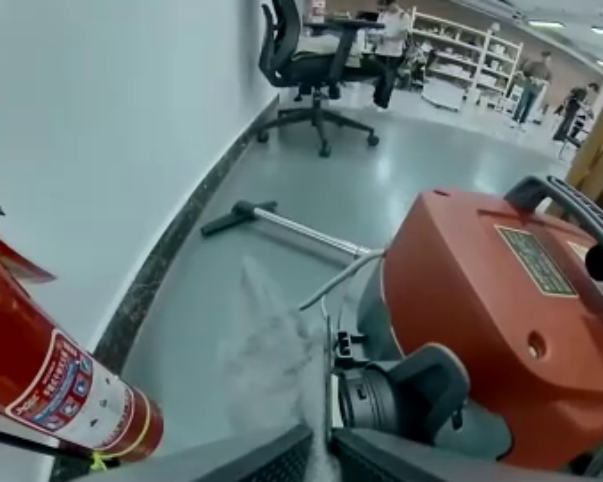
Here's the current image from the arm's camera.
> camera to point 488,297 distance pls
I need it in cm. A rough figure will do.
10 cm
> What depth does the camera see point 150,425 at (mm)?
353 mm
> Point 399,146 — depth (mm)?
1619 mm
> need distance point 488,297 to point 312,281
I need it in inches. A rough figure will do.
24 in
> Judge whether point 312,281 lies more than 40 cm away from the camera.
Yes
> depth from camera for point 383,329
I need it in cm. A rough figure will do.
17 cm
